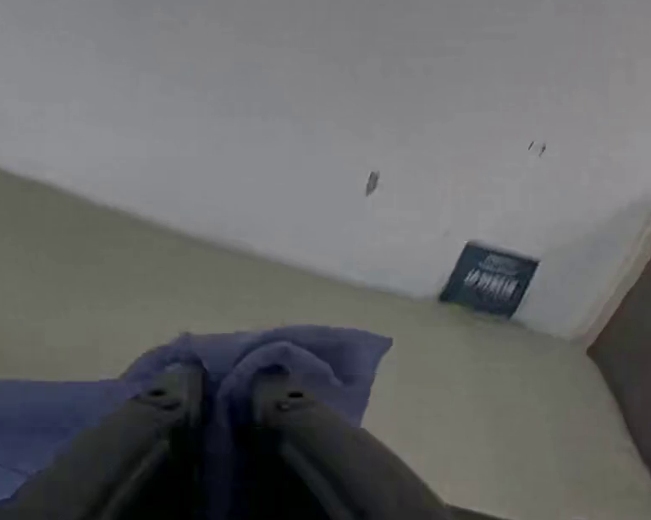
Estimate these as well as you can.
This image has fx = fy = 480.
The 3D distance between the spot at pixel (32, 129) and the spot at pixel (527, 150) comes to 95 cm.
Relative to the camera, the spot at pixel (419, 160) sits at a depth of 83 cm.
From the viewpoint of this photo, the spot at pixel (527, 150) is 82 cm away.
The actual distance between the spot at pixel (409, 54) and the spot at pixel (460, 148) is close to 19 cm.
